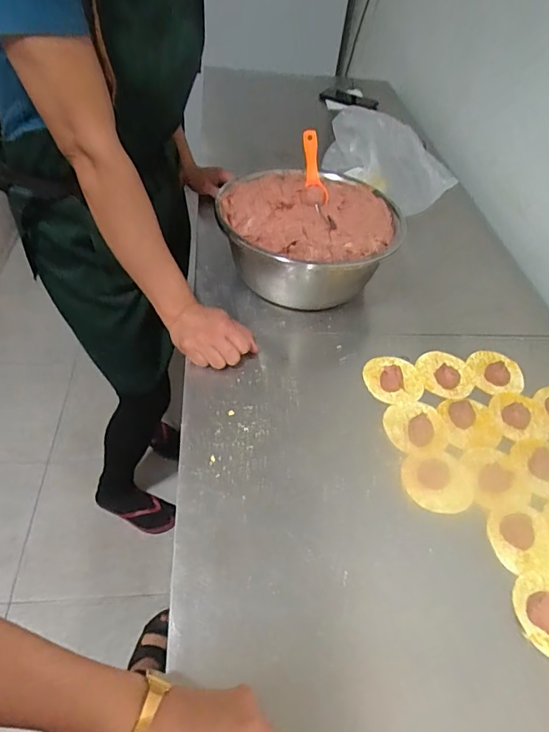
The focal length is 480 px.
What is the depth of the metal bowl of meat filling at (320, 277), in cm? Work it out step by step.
Endpoints: (216, 220), (402, 220)
Physical size ≈ 29.9 cm
Apparent size = 402 − 216 = 186 px
Distance from the camera = focal length × physical size / apparent size = 480 × 29.9 / 186 = 77.2 cm
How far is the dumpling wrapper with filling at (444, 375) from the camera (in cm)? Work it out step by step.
Endpoints: (419, 375), (473, 375)
Physical size ≈ 7.6 cm
Apparent size = 473 − 419 = 54 px
Distance from the camera = focal length × physical size / apparent size = 480 × 7.6 / 54 = 67.6 cm
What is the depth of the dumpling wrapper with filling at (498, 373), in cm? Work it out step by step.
Endpoints: (472, 372), (522, 372)
Physical size ≈ 7.3 cm
Apparent size = 522 − 472 = 50 px
Distance from the camera = focal length × physical size / apparent size = 480 × 7.3 / 50 = 70.1 cm
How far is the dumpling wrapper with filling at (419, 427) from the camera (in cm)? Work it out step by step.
Endpoints: (383, 427), (446, 427)
Physical size ≈ 8.0 cm
Apparent size = 446 − 383 = 63 px
Distance from the camera = focal length × physical size / apparent size = 480 × 8.0 / 63 = 61.0 cm
